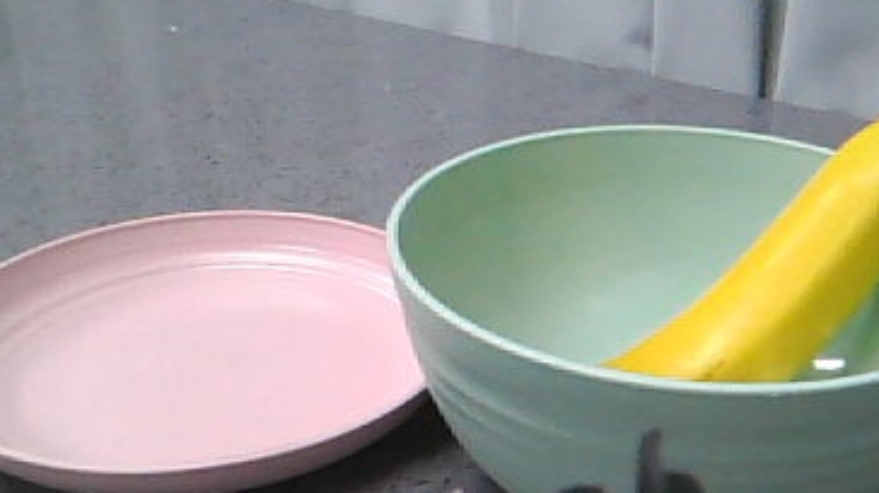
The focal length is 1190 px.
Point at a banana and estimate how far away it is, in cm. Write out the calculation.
Position in the image: (757, 325)
Opposite edges: (765, 230), (847, 318)
Span in pixels = √((847 − 765)² + (318 − 230)²) = 120 px
Real span ≈ 4.2 cm
Depth = focal length × real span / span in pixels = 1190 × 4.2 / 120 = 41.6 cm
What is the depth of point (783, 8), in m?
0.827
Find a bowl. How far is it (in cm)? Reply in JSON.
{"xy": [544, 250], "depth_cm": 46.4}
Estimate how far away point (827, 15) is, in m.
0.801
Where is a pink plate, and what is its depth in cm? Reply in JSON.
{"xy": [199, 354], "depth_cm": 47.6}
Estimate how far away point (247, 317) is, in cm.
50.3
